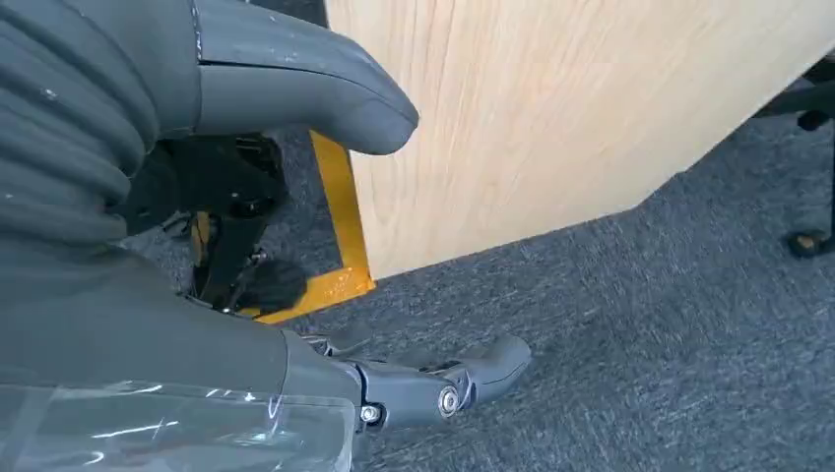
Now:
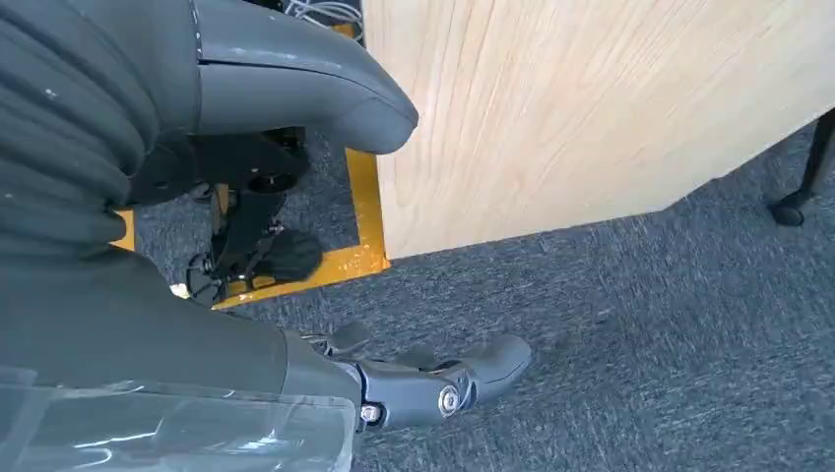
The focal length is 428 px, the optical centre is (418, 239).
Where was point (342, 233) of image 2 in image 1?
[324, 258]
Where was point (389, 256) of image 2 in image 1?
[373, 276]
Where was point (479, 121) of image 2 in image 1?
[449, 130]
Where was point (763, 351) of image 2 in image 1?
[746, 335]
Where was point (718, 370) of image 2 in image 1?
[705, 358]
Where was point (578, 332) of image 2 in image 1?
[567, 334]
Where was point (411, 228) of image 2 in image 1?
[393, 246]
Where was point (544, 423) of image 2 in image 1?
[543, 429]
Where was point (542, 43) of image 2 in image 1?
[501, 50]
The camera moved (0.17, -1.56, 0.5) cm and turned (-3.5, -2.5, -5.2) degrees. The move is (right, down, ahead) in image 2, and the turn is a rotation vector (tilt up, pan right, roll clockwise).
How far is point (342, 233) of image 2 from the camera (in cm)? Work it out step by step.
Match in image 1: (324, 258)
Lens distortion: small
Without the rotation = (324, 258) rotated by (3.5, 2.5, 5.2) degrees = (343, 224)
Parallax in y = 224 − 233 = -9 px, too small to triangulate
Depth by eye ≈ 79.8 cm
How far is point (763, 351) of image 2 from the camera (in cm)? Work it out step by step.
Match in image 1: (746, 335)
Lens distortion: small
Without the rotation = (746, 335) rotated by (3.5, 2.5, 5.2) degrees = (762, 341)
Parallax in y = 341 − 351 = -10 px
Pixels from centre = 341 − 239 = 102 px
Depth = (focal length × move down − pixels from centre × move ahead) ÷ parallax = (428 × (-1.56) − 102 × 0.5) ÷ (-10) = (-667.68 − 51) ÷ (-10) = -718.68 ÷ (-10) = 71.9 cm
